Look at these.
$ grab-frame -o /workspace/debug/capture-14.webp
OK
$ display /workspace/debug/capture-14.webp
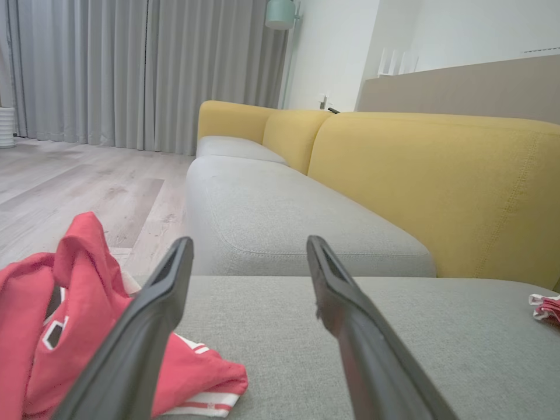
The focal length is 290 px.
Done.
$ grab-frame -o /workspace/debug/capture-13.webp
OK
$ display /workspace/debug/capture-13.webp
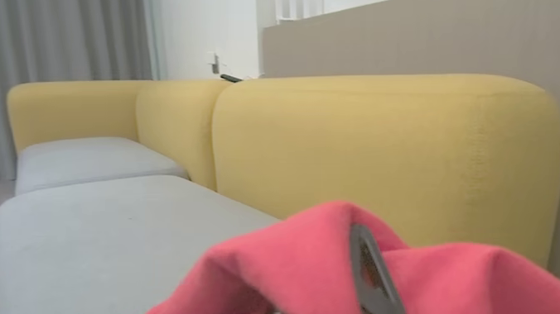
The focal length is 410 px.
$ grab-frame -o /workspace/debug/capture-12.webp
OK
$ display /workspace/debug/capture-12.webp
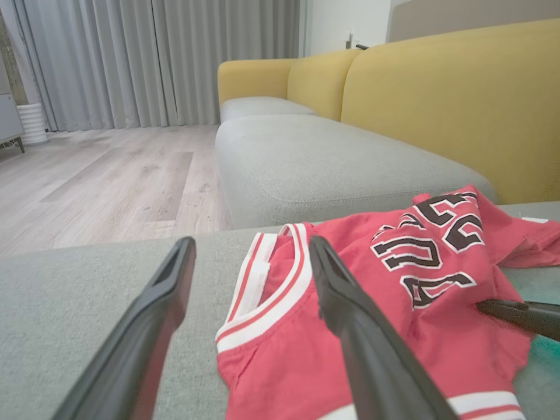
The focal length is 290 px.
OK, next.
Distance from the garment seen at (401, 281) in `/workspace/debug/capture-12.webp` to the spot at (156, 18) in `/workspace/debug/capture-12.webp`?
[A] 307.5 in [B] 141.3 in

B

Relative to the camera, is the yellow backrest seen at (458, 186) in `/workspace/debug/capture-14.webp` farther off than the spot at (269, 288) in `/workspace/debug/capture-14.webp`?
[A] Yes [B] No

A

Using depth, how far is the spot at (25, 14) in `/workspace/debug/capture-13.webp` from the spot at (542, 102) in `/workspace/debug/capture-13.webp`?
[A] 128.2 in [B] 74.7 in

A

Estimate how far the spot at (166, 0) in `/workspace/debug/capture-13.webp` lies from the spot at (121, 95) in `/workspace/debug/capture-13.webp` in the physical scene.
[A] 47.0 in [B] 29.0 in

B

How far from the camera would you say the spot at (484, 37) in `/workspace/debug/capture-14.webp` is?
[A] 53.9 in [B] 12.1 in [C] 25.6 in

A

